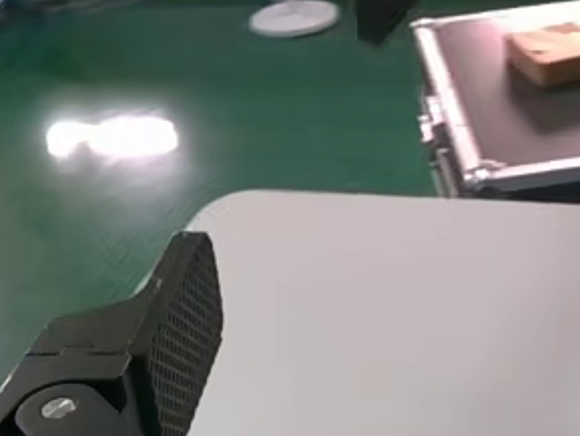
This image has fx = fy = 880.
<question>What's the range from the camera to pixel (424,342)?</question>
<answer>about 0.67 meters</answer>
<question>If I'm looking through this camera, how far away is pixel (151,77)?</question>
<answer>about 3.14 meters</answer>
<question>Looking at this photo, what's the depth of pixel (231,141)?</question>
<answer>about 2.70 meters</answer>
<question>Say the depth of pixel (241,127).</question>
<answer>about 2.78 meters</answer>
<question>Report the depth value at pixel (31,278).</question>
<answer>about 2.21 meters</answer>
<question>Distance of pixel (241,127) relative to pixel (424,342)?</question>
<answer>about 2.17 meters</answer>
<question>Guess how far pixel (65,93) is from the lens.</question>
<answer>about 3.08 meters</answer>
